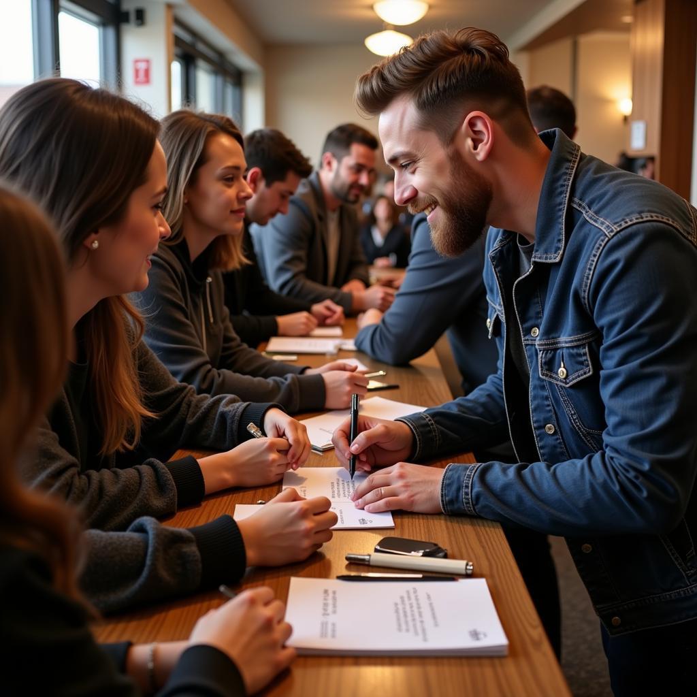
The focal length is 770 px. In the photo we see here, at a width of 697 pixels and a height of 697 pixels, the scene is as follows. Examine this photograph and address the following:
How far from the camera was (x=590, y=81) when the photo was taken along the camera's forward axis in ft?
30.8

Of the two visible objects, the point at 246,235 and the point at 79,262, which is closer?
the point at 79,262

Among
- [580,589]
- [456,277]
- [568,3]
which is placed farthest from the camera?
[568,3]

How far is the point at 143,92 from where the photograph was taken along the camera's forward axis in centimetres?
502

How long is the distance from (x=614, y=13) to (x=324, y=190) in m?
4.36

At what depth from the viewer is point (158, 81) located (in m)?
5.00

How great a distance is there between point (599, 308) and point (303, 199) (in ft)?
8.83

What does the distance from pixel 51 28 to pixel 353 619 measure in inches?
142

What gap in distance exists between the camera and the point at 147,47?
4.94 meters

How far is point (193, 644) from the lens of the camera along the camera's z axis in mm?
781

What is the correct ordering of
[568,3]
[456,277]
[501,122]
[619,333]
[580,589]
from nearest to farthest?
[619,333]
[501,122]
[456,277]
[580,589]
[568,3]

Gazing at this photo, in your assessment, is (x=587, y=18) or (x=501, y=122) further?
(x=587, y=18)

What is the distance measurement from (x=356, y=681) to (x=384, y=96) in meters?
1.06

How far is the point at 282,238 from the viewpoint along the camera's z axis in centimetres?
360

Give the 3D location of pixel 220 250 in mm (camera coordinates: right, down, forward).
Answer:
(-362, -277, 2180)

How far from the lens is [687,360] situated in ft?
3.53

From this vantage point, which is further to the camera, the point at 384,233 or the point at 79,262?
the point at 384,233

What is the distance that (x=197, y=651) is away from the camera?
2.51ft

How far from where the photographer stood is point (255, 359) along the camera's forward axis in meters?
2.25

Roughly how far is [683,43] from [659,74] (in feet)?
0.84

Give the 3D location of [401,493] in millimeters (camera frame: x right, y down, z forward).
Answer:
(83, 228, 1213)

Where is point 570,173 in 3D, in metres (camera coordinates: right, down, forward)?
(0.37, -0.29, 1.30)

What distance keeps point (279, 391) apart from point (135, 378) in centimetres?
46
